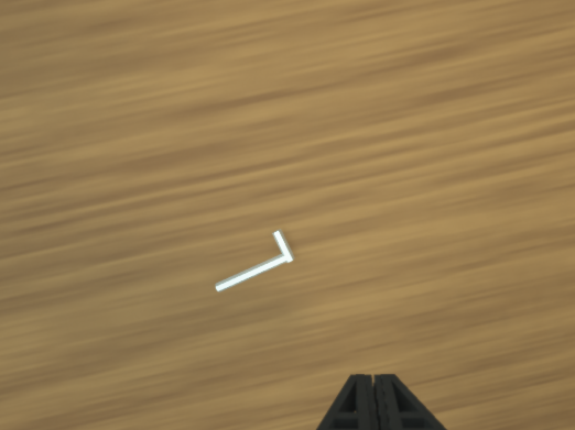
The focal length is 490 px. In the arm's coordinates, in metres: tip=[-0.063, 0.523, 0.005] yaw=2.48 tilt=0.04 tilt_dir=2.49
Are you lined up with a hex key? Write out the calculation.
Hex key: pixel (261, 266)
Going straight down, the gripper lands at: (355, 309)
Error right in the picture ≈ -0.045 m
Error up in the picture ≈ 0.023 m
Picture right, in the arm's axes = (cos(yaw), sin(yaw)) = (cos(2.48), sin(2.48)) = (-0.789, 0.614)
Picture up, in the arm's axes = (-sin(yaw), cos(yaw)) = (-0.614, -0.789)
Move = error right · picture right + error up · picture up = -0.045 · (-0.789, 0.614) + 0.023 · (-0.614, -0.789) = (0.021, -0.046) m
Goal = tip + move = (-0.063, 0.523) + (0.021, -0.046) = (-0.042, 0.477) m
Distance to move = √(0.021² + (-0.046)²) = 0.051 m
Lined up (within 0.02 m)? 0.051 ≥ 0.02, so no
